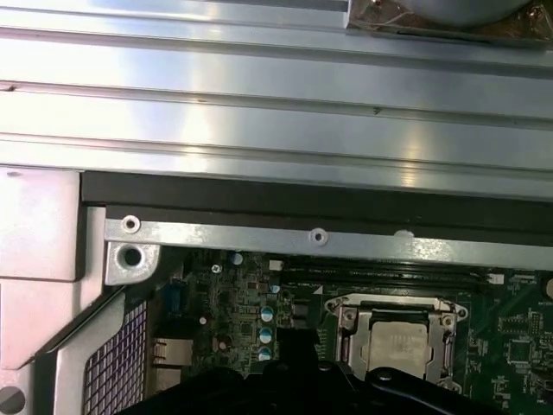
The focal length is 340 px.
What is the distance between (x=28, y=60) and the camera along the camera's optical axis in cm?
25.1

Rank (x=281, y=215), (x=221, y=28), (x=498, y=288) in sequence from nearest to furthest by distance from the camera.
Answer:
(x=281, y=215) < (x=498, y=288) < (x=221, y=28)

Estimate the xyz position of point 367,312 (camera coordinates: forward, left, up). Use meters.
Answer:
(0.238, -0.064, -0.070)

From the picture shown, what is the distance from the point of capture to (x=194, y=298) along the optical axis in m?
0.243

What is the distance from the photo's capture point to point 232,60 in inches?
10.50

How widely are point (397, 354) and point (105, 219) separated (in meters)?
0.219

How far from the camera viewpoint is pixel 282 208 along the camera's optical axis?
91 millimetres

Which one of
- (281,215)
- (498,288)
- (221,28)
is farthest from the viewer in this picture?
(221,28)

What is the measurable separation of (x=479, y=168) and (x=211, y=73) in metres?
0.224

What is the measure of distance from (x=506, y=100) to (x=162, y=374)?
12.77 inches

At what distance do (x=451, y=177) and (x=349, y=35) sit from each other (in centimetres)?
13.8

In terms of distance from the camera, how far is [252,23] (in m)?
0.267

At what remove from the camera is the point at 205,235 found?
0.302ft

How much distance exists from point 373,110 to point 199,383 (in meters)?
0.236

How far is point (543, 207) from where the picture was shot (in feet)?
0.302

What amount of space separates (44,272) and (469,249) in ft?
0.377

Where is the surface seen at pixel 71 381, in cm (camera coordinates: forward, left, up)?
(10.7, 6.5, -5.4)

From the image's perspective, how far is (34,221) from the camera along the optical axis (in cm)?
8.9

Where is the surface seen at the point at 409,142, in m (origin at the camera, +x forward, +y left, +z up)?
(0.270, -0.106, 0.055)

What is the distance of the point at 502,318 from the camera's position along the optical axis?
24.6 centimetres

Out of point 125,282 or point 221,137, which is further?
point 221,137

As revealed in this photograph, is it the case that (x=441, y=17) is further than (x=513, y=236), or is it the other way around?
(x=441, y=17)
